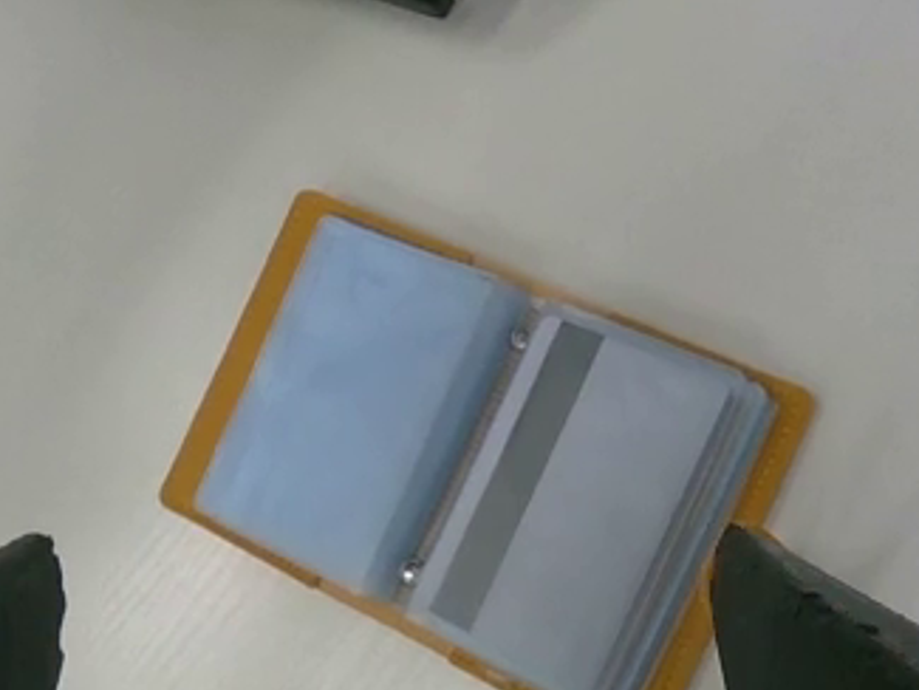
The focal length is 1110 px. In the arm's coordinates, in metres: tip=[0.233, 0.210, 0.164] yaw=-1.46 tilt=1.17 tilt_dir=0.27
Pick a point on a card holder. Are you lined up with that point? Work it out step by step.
Card holder: at (504, 468)
Going straight down, the gripper lands at: (590, 631)
Error right in the image ≈ -0.020 m
Error up in the image ≈ 0.043 m
Image right, in the arm's axes = (cos(yaw), sin(yaw)) = (cos(-1.46), sin(-1.46)) = (0.111, -0.994)
Image up, in the arm's axes = (-sin(yaw), cos(yaw)) = (0.994, 0.111)
Move = error right · image right + error up · image up = -0.020 · (0.111, -0.994) + 0.043 · (0.994, 0.111) = (0.041, 0.025) m
Goal = tip + move = (0.233, 0.210) + (0.041, 0.025) = (0.274, 0.235) m
Length of the move = √(0.041² + 0.025²) = 0.048 m
Lined up (within 0.02 m)? 0.048 ≥ 0.02, so no
